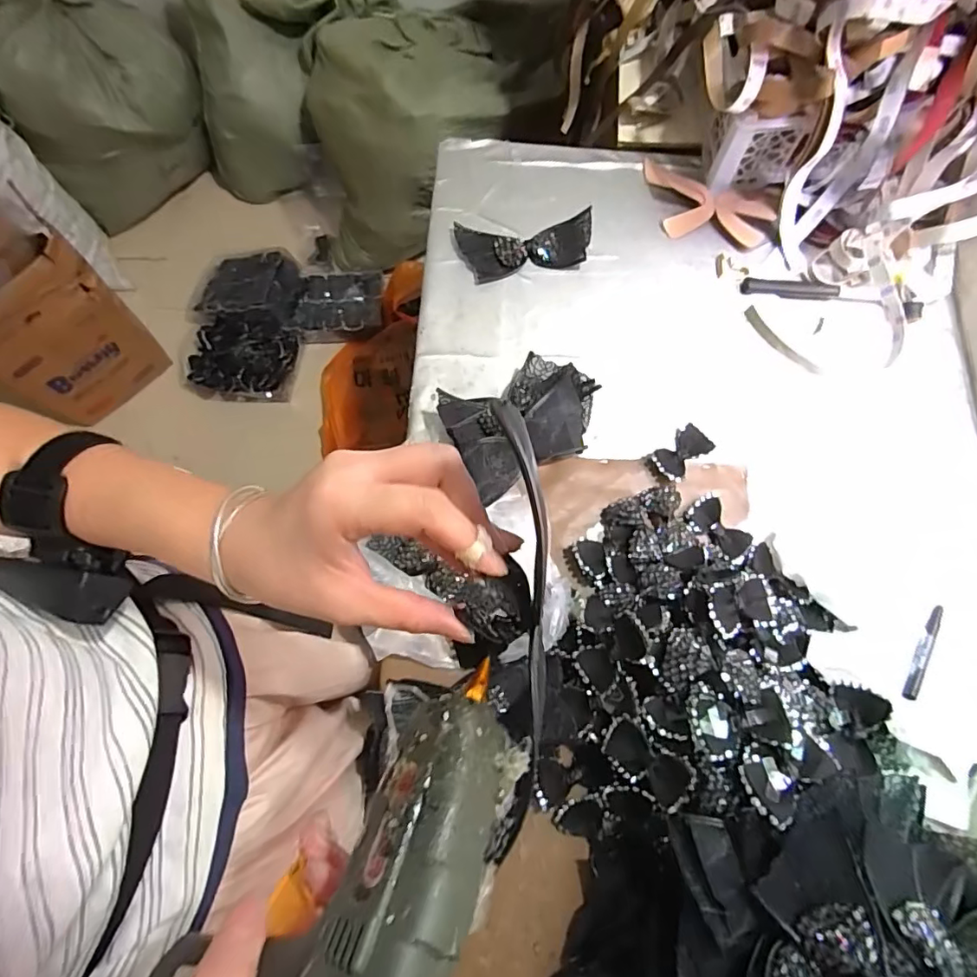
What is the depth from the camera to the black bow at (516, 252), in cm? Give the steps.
Edge pixels: (457, 253), (591, 237)
True size parallel to the image plane ≈ 20.1 cm
Size in the image = √((591 - 457)² + (253 - 237)²) = 135 px
Focal length ≈ 530 px
Distance = focal length · true size / size in the image = 530 · 20.1 / 135 = 78.9 cm
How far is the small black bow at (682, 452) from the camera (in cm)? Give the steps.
Edge pixels: (654, 476), (704, 434)
True size parallel to the image plane ≈ 8.8 cm
Size in the image = √((704 - 654)² + (476 - 434)²) = 65 px
Distance = focal length · true size / size in the image = 530 · 8.8 / 65 = 71.8 cm
